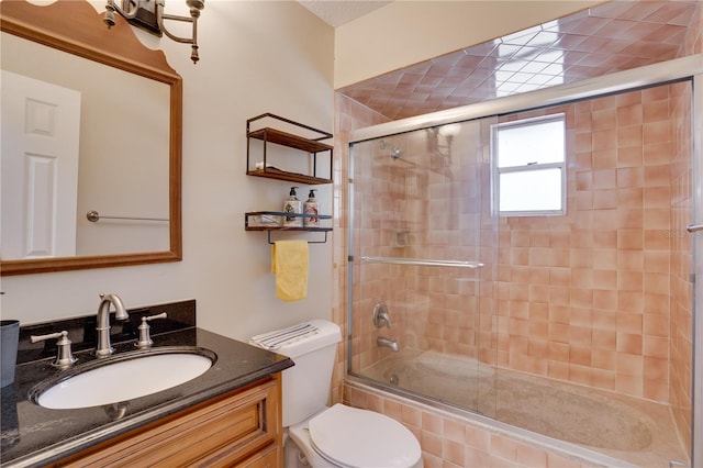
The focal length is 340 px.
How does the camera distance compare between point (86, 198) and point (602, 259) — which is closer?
point (86, 198)

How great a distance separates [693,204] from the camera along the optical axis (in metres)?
1.32

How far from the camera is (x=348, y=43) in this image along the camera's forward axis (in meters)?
2.04

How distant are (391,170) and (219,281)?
4.27 feet

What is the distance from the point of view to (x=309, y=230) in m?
1.74

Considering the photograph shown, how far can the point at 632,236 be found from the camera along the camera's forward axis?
2.02 metres

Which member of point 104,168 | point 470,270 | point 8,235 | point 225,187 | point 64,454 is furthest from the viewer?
point 470,270

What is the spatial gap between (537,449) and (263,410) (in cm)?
122

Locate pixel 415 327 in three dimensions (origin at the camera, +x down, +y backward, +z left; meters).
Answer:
(0.63, -2.31, -0.43)

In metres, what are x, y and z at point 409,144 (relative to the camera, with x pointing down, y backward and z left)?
(-0.56, -2.14, -0.36)

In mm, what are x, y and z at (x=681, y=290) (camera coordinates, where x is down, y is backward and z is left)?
(273, -1662, -1596)

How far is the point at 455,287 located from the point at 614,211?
106cm

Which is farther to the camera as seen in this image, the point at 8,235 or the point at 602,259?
the point at 602,259

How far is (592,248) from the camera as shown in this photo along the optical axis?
84.1 inches

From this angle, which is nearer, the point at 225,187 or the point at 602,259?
the point at 225,187

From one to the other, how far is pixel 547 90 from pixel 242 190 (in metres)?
1.46

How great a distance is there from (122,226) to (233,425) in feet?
2.55

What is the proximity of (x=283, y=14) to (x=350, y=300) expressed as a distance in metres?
1.65

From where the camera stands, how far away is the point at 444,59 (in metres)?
1.72

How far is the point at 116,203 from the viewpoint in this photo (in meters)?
1.20

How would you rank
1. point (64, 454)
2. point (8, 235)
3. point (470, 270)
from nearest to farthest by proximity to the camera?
point (64, 454)
point (8, 235)
point (470, 270)

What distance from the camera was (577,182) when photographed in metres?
2.19

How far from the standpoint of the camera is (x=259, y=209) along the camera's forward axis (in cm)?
165
